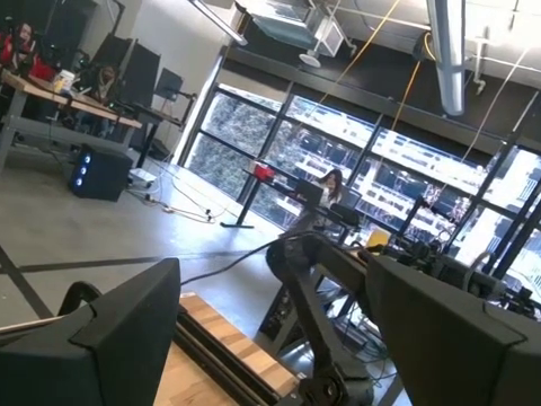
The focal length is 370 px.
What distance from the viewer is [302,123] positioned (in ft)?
15.995

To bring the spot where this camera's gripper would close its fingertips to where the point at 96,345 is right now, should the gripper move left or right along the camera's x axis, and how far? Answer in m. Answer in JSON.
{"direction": "left", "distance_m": 0.030}

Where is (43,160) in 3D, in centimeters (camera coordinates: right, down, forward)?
(-252.2, -47.1, 386.6)

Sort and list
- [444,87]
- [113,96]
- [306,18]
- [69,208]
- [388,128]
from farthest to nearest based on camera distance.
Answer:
[388,128]
[306,18]
[444,87]
[113,96]
[69,208]

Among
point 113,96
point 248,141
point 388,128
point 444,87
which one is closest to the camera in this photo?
point 113,96

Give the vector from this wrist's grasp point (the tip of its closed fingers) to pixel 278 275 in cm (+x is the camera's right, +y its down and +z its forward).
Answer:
(1.2, 11.8, 58.5)

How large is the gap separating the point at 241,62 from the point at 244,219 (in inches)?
90.89

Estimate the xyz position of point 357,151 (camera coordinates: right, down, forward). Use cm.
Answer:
(105.6, -62.7, 455.6)

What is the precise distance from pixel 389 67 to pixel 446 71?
1278 mm

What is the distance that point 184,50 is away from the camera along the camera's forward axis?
4.823 m

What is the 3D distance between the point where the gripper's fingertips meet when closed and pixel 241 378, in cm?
64.8

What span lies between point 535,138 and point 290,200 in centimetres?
269.9

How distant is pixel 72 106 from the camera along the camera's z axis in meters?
2.933

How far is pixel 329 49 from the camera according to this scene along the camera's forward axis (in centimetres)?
455.9

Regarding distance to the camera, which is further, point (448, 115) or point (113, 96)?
point (448, 115)

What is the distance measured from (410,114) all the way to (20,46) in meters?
4.033

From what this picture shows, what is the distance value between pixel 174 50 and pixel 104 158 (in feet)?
6.894

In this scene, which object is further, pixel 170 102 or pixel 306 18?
pixel 170 102

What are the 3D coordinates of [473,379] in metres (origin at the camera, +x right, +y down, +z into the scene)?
(0.036, 0.032, 0.067)

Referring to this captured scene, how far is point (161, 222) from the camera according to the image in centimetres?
377.8

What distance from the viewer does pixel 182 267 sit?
118.76 inches

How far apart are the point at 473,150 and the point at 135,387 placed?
464.0 cm

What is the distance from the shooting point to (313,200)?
4360mm

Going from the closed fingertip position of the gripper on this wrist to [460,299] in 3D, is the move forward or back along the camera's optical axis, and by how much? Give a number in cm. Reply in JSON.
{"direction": "back", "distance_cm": 3.1}

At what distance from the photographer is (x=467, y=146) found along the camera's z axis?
162.60 inches

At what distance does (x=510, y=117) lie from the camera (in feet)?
13.192

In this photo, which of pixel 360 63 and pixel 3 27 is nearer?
pixel 3 27
